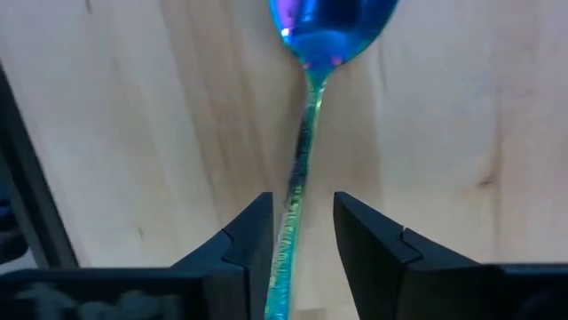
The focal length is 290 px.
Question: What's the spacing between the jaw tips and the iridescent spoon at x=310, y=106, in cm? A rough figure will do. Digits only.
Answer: 4

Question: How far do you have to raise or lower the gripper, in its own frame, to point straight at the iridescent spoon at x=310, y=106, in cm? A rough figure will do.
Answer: up: 4

